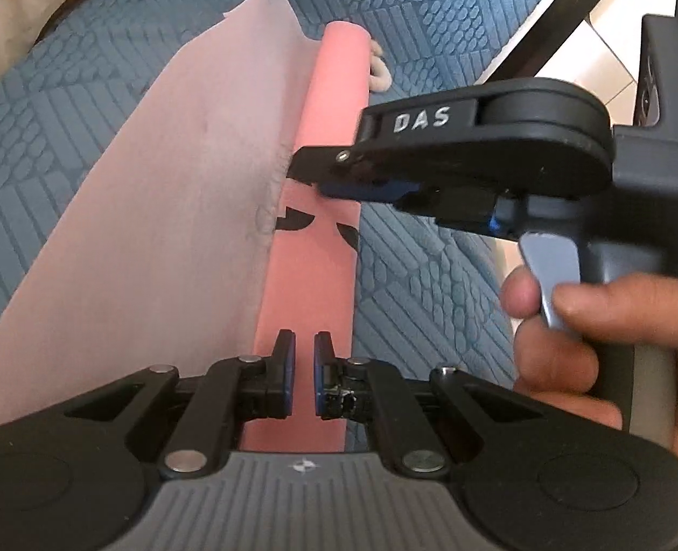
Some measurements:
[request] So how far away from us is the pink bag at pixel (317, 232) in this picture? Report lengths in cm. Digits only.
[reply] 18.9
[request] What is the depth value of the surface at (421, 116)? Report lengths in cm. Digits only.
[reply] 12.9
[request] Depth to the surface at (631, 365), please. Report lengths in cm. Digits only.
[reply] 11.0
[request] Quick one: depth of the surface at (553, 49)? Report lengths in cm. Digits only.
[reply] 35.4
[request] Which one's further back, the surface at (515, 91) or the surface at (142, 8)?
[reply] surface at (142, 8)
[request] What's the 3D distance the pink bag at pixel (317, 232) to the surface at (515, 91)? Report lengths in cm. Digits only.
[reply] 11.1
